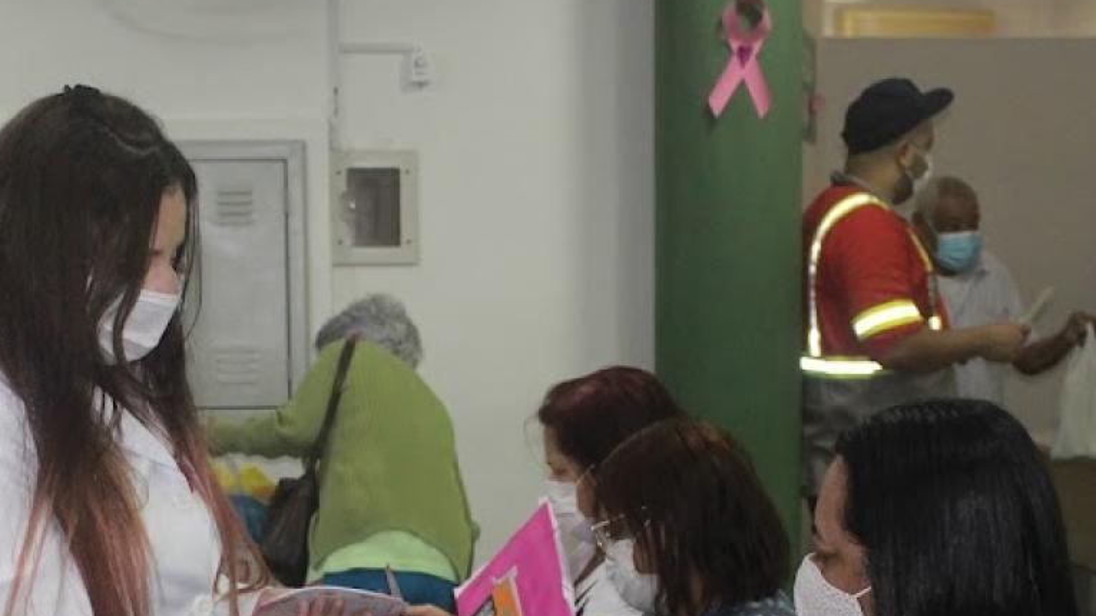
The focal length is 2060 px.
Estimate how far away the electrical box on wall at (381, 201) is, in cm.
587.9
